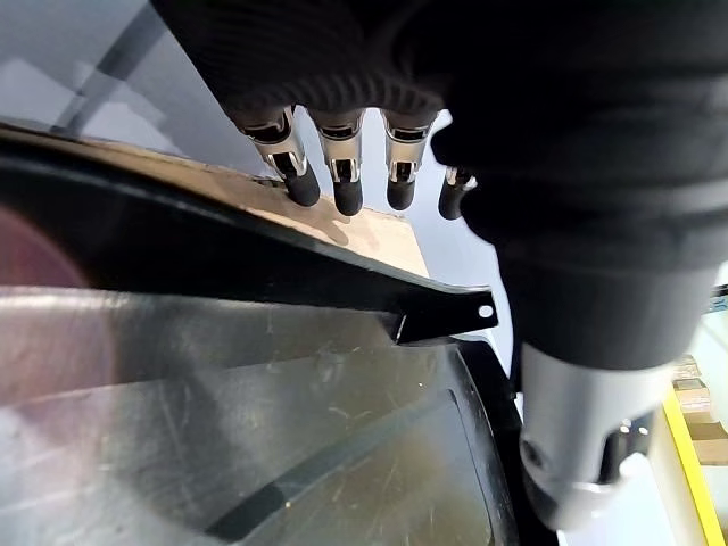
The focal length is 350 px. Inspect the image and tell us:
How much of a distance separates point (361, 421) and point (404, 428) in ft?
0.07

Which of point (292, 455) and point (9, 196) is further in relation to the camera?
point (292, 455)

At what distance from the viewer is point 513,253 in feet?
0.20

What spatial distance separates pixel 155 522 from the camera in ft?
0.20

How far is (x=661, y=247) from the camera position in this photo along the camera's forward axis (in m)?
0.05

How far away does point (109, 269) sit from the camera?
74 mm

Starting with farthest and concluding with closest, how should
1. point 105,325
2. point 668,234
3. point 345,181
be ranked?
1. point 345,181
2. point 105,325
3. point 668,234

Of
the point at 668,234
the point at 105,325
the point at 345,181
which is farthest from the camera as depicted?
the point at 345,181

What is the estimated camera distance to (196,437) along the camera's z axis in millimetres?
72

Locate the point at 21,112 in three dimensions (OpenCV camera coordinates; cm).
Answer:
(-11.7, -6.1, 11.7)

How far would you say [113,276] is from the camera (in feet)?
0.25

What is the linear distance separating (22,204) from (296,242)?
0.05 meters

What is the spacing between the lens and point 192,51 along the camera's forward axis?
7.2 centimetres

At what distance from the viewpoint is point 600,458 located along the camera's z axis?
0.07m

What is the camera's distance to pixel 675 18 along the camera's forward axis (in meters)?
0.04

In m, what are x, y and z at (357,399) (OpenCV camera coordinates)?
(-0.005, 0.034, 0.115)

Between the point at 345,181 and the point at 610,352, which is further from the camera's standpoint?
the point at 345,181

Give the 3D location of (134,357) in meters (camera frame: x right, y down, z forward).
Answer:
(-0.048, 0.013, 0.072)

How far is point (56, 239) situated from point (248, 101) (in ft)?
0.16

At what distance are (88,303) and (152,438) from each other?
0.03 metres

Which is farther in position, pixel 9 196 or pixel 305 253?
pixel 305 253

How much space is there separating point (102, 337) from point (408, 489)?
0.316 feet
